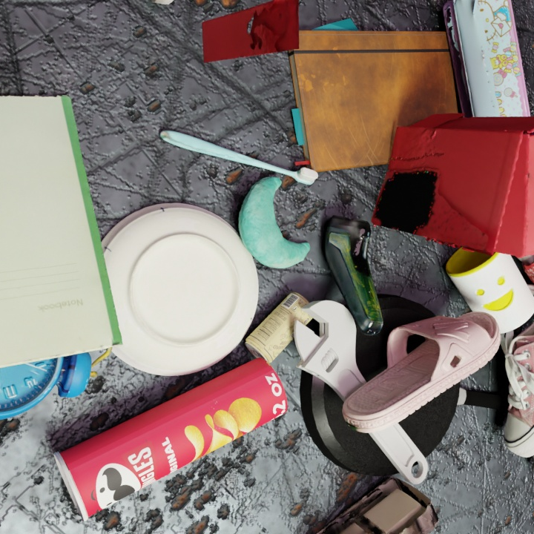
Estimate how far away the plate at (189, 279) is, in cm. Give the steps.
Edges: (180, 203), (180, 376)
Real size parallel to the image plane ≈ 17.9 cm
Size in pixels = 376 - 203 = 173 px
Focal length ≈ 680 px
Depth = focal length * real size / size in pixels = 680 * 17.9 / 173 = 70.4 cm
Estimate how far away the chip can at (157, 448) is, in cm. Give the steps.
Edges: (67, 489), (282, 382)
Real size parallel to the image plane ≈ 24.2 cm
Size in pixels = sqrt((282 - 67)^2 + (489 - 382)^2) = 240 px
Depth = focal length * real size / size in pixels = 680 * 24.2 / 240 = 68.6 cm
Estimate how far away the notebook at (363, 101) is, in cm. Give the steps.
Edges: (295, 101), (457, 101)
Real size parallel to the image plane ≈ 20.0 cm
Size in pixels = 457 - 295 = 162 px
Depth = focal length * real size / size in pixels = 680 * 20.0 / 162 = 84.0 cm
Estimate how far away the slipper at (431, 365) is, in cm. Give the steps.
Edges: (342, 415), (492, 316)
Real size parallel to the image plane ≈ 20.5 cm
Size in pixels = sqrt((492 - 342)^2 + (415 - 316)^2) = 180 px
Depth = focal length * real size / size in pixels = 680 * 20.5 / 180 = 77.4 cm
